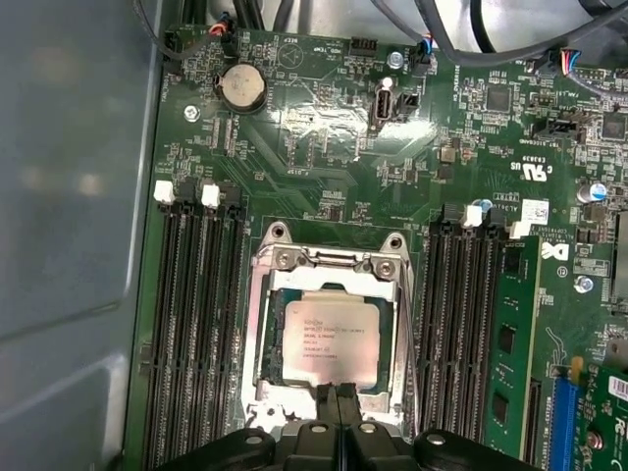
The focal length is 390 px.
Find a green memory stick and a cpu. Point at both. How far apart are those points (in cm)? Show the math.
Green memory stick: at (510, 343), depth ≈ 16.4 cm
Cpu: at (326, 339), depth ≈ 17.5 cm
Gap in the image plane ≈ 7.8 cm
Depth gap = 17.5 - 16.4 = 1.1 cm
Straight-line distance = √(gap in the image plane² + depth gap²) = √(7.8² + 1.1²) = 7.9 cm
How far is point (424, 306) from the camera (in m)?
0.183
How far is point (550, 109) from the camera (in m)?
0.188
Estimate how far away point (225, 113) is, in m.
0.185
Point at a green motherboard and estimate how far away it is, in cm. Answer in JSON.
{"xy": [334, 129], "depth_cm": 18.6}
